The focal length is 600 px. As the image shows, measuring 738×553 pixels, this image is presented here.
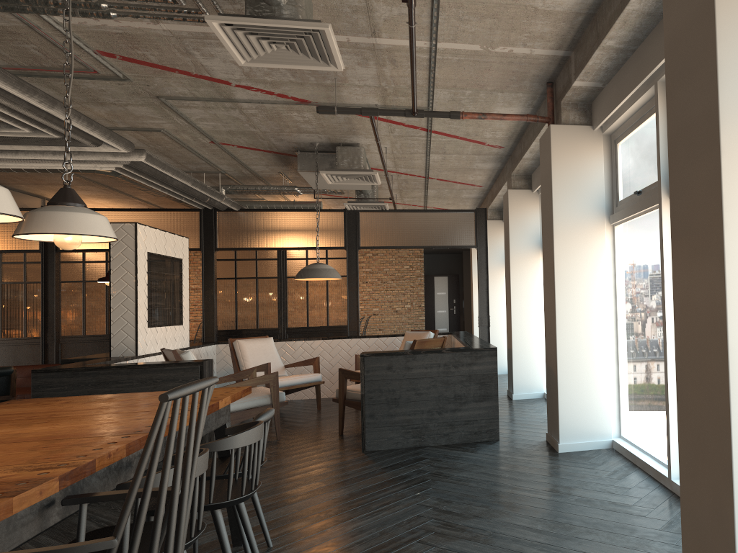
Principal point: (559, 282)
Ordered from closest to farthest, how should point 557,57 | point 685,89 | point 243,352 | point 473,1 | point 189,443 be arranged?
point 189,443 < point 685,89 < point 473,1 < point 557,57 < point 243,352

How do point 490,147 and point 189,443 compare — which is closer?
point 189,443

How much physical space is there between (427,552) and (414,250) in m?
11.6

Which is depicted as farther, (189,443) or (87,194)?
(87,194)

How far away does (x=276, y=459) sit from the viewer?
4.91m

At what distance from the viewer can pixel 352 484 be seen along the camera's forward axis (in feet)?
13.5

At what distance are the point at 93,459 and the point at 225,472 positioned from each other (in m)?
1.07

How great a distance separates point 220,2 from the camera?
3650mm

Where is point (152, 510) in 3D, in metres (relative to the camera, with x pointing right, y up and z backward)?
(-1.54, -0.86, -2.28)

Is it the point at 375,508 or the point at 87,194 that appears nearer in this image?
the point at 375,508

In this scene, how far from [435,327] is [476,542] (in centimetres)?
1375

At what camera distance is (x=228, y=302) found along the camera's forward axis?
380 inches

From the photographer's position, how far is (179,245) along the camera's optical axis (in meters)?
6.82

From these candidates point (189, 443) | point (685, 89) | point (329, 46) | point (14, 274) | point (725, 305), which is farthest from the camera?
point (14, 274)

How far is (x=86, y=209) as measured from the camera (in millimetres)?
2616

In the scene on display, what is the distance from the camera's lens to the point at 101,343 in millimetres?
9229

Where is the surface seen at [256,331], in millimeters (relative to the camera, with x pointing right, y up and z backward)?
(-4900, -794, -9702)

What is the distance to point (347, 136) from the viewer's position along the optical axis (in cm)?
656

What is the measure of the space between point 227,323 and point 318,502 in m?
7.06

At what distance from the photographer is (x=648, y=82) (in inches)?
157

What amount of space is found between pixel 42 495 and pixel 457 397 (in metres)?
3.78

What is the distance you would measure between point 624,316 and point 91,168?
5.62 meters

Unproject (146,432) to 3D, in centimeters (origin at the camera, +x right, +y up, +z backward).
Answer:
(-147, -54, -214)
